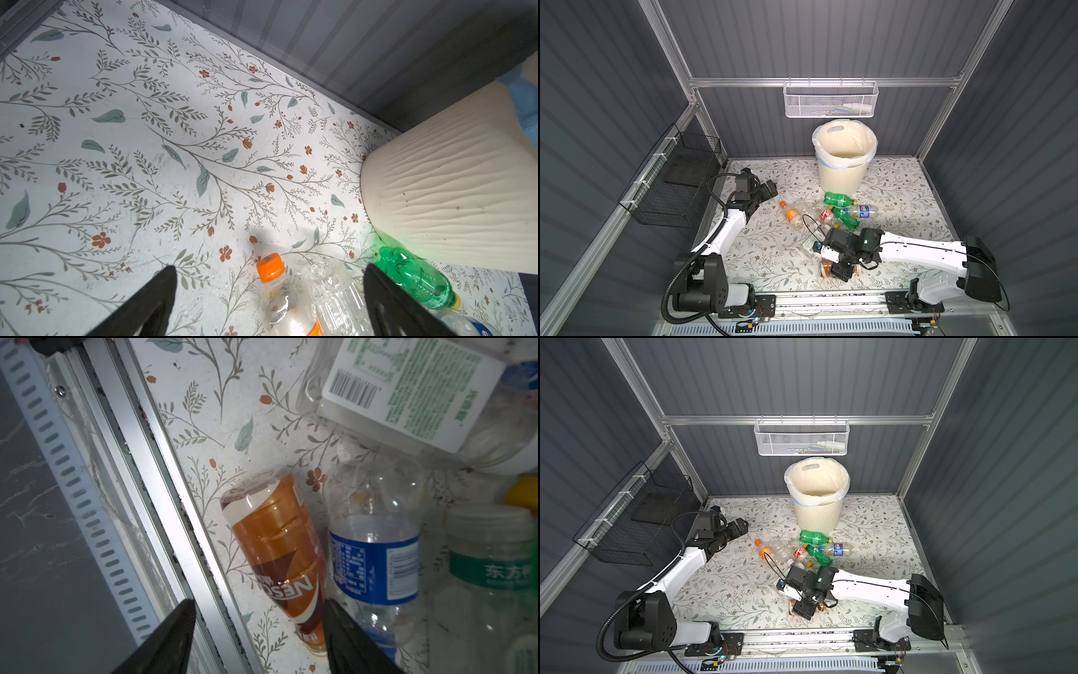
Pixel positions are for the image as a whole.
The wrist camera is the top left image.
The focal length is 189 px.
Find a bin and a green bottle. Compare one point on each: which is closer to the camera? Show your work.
Bin: at (451, 189), depth: about 23.7 cm
Green bottle: at (413, 276), depth: about 27.7 cm
Compare the depths: 23.7 < 27.7
Closer to the camera: bin
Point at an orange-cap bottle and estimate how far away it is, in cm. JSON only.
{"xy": [270, 267], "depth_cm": 21.0}
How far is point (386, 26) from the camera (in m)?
0.329
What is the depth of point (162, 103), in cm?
26.0
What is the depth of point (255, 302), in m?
0.233
